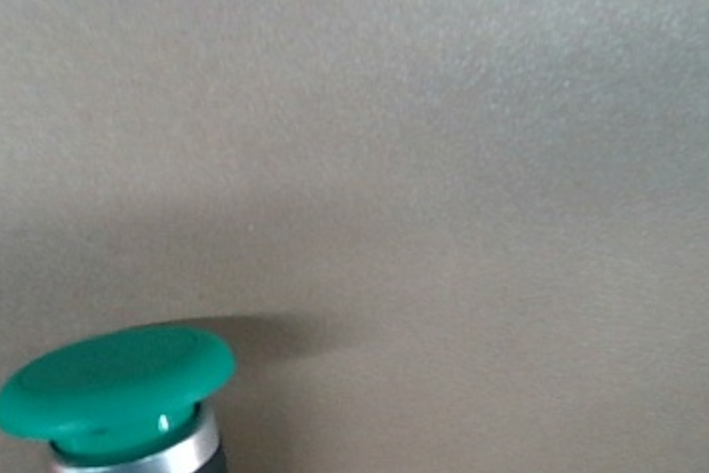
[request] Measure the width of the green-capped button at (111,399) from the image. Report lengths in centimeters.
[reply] 3.8 cm
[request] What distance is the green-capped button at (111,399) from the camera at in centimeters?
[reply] 11.8 cm
